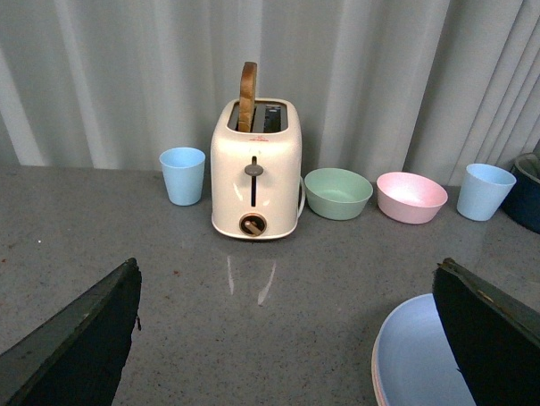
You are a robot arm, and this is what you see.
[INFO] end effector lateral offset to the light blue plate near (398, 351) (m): right by 0.149
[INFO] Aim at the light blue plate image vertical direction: down
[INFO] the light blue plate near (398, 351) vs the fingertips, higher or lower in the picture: lower
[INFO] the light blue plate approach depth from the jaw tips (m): 0.172
